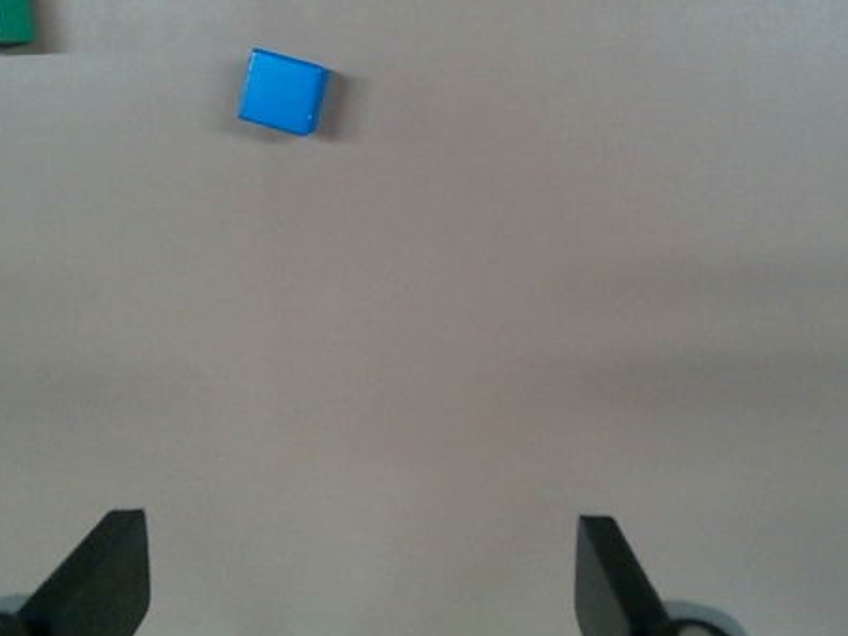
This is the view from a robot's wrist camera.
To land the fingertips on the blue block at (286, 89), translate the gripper 7.7cm to the left, 14.2cm up and 35.9cm forward.
